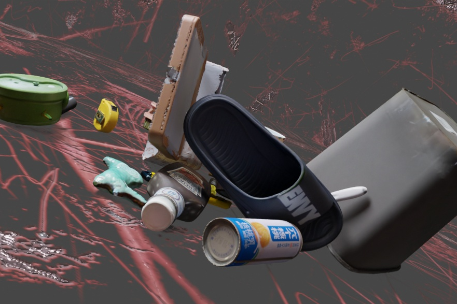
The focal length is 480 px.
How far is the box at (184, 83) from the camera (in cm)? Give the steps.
Edge pixels: (199, 17), (158, 163)
Physical size ≈ 23.4 cm
Apparent size = √((199 − 158)² + (163 − 17)²) = 152 px
Distance = focal length × physical size / apparent size = 480 × 23.4 / 152 = 73.9 cm
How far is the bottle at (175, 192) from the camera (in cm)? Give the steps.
Edge pixels: (147, 191), (211, 191)
Physical size ≈ 8.2 cm
Apparent size = 211 − 147 = 64 px
Distance = focal length × physical size / apparent size = 480 × 8.2 / 64 = 61.5 cm
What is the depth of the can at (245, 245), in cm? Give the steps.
Edge pixels: (202, 242), (302, 242)
Physical size ≈ 11.7 cm
Apparent size = 302 − 202 = 100 px
Distance = focal length × physical size / apparent size = 480 × 11.7 / 100 = 56.2 cm
